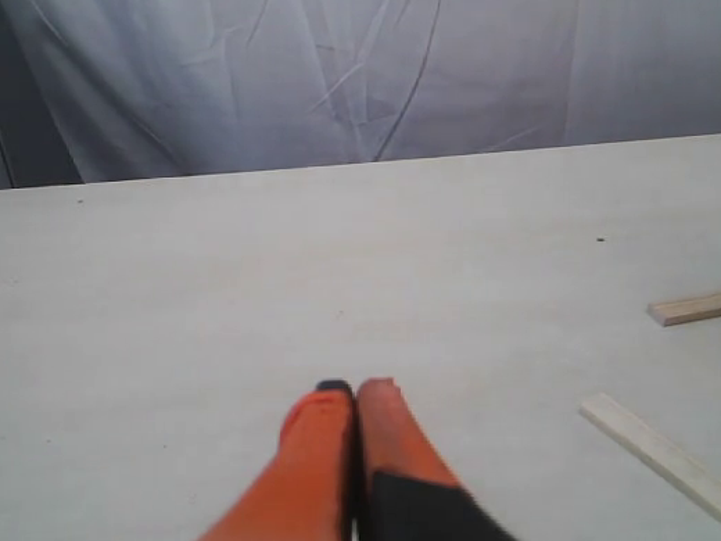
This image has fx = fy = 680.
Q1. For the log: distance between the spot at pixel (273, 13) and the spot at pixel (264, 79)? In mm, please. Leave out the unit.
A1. 76

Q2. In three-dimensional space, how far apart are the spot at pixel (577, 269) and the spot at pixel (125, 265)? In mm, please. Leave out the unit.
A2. 348

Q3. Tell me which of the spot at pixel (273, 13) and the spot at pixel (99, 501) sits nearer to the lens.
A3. spot at pixel (99, 501)

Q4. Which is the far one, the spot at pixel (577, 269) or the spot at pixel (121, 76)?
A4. spot at pixel (121, 76)

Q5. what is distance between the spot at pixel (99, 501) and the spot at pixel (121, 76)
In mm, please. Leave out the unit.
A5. 617

